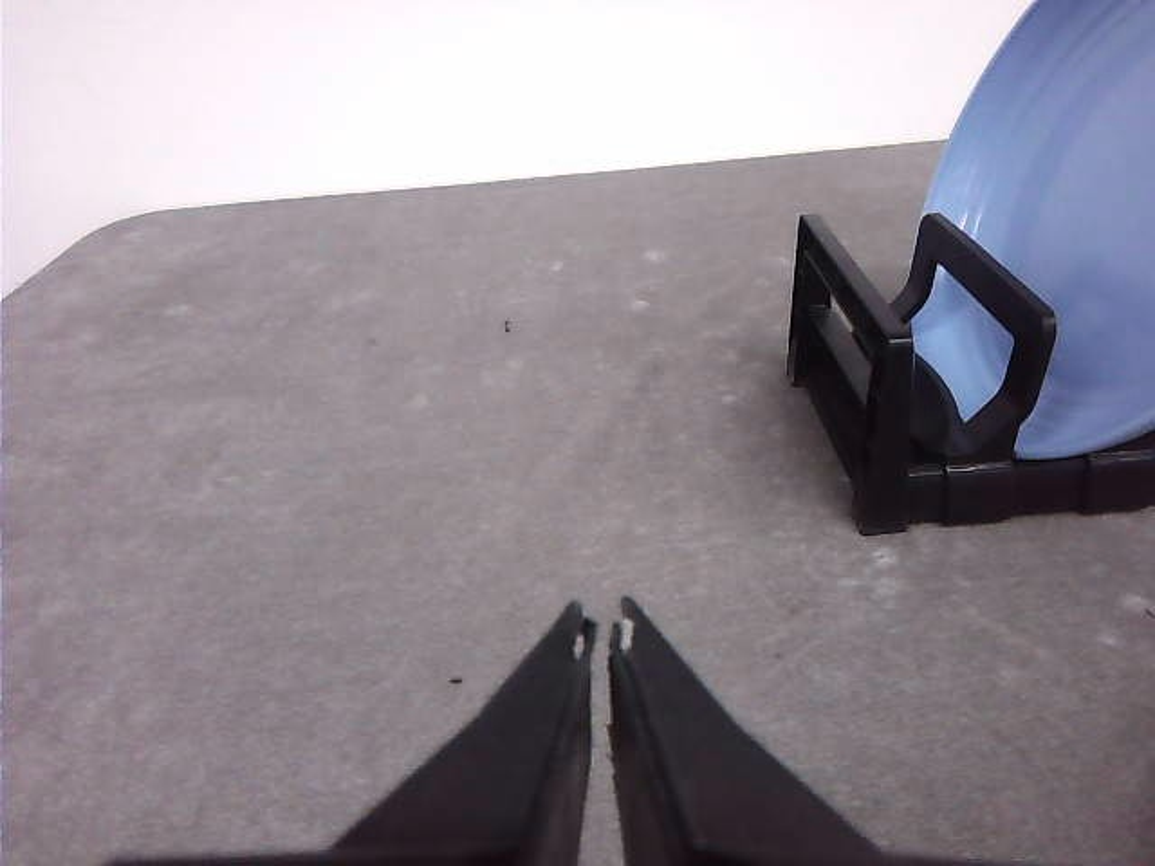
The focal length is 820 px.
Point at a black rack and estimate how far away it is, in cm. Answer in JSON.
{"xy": [921, 464], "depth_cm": 30.0}
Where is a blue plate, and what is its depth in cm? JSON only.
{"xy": [1044, 175], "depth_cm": 35.0}
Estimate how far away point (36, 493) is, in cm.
36.6
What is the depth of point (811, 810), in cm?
7.3
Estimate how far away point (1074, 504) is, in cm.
30.0
